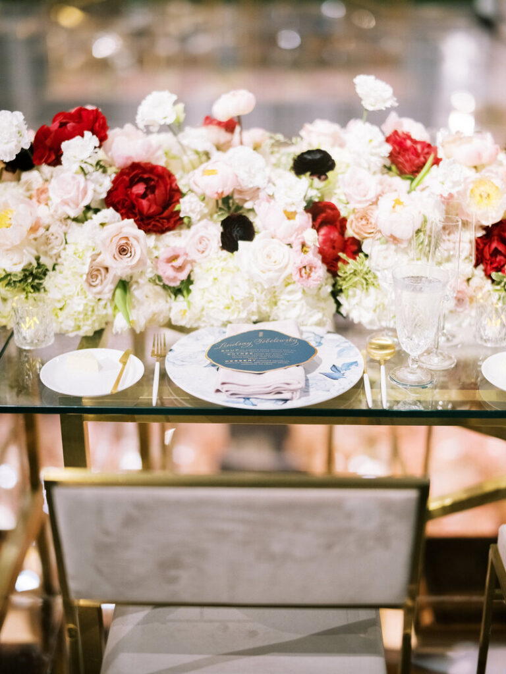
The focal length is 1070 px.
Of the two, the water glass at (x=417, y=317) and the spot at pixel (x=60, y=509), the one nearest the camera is the spot at pixel (x=60, y=509).
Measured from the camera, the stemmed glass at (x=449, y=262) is 1.78 meters away.
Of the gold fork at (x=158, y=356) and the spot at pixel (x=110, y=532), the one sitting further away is the gold fork at (x=158, y=356).
